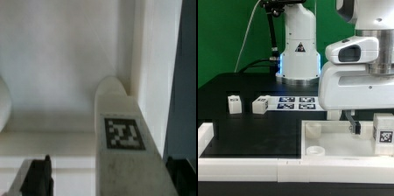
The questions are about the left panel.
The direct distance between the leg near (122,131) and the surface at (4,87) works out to eleven centimetres.
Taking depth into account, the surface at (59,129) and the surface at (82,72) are four centimetres apart.
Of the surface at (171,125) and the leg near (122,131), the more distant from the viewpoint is the surface at (171,125).
